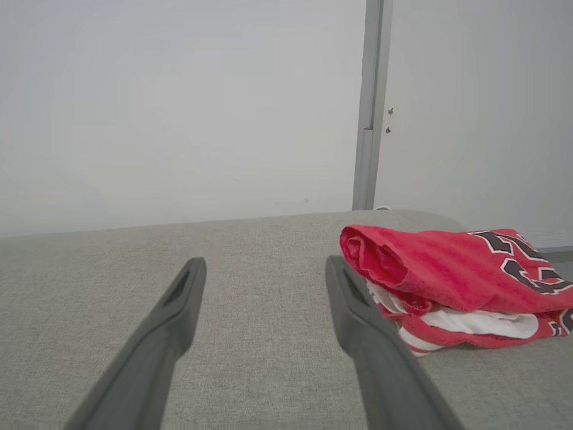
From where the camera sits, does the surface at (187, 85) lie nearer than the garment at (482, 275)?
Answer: no
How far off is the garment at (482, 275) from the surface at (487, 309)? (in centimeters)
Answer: 2.9 centimeters
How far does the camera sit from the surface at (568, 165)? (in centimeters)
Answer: 76.0 centimeters
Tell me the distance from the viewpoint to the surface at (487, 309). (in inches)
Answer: 10.1 inches
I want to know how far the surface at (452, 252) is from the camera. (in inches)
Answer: 11.2 inches
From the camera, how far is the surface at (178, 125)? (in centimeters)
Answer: 55.1 centimeters
